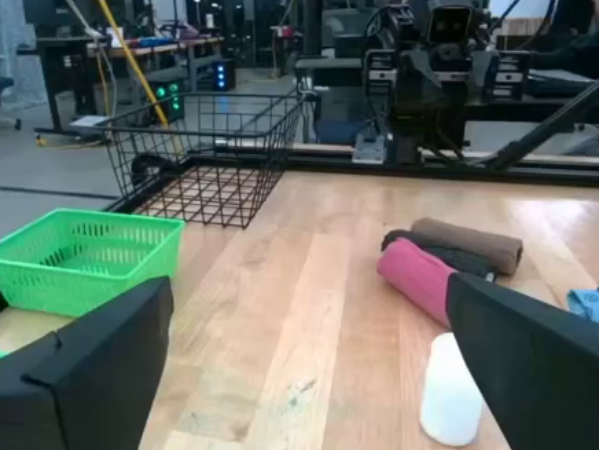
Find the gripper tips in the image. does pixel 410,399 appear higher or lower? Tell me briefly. Pixel 410,399 is lower in the image.
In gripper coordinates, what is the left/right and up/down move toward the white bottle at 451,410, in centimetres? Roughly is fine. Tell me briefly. Move 9 cm to the right and 14 cm down.
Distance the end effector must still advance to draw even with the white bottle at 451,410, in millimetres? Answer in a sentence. Along the tool axis, the white bottle at 451,410 sits beyond the tool tip by 104 mm.
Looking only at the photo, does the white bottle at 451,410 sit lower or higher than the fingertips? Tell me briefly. In the photo, the white bottle at 451,410 appears lower than the fingertips.
